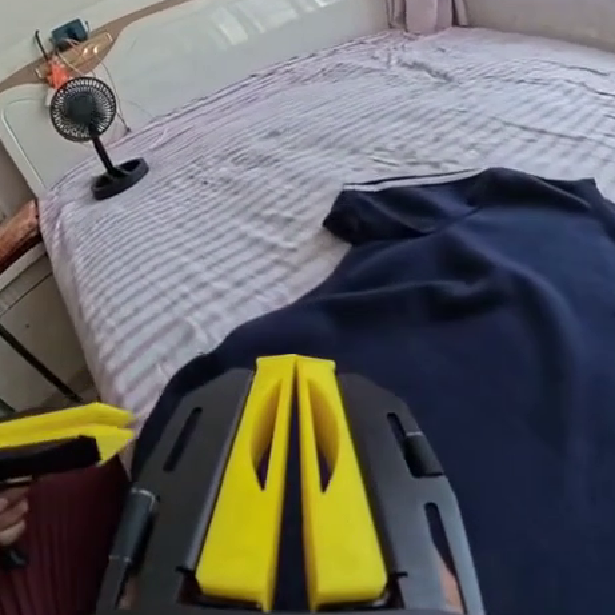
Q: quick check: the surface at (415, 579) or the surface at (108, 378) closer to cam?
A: the surface at (415, 579)
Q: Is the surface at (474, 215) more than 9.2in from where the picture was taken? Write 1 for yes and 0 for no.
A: 1
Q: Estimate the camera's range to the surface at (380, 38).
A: about 58.1in
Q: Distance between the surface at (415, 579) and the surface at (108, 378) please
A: about 15.8in
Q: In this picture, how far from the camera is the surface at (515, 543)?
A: about 6.4in
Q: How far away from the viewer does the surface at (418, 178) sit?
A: about 20.0in
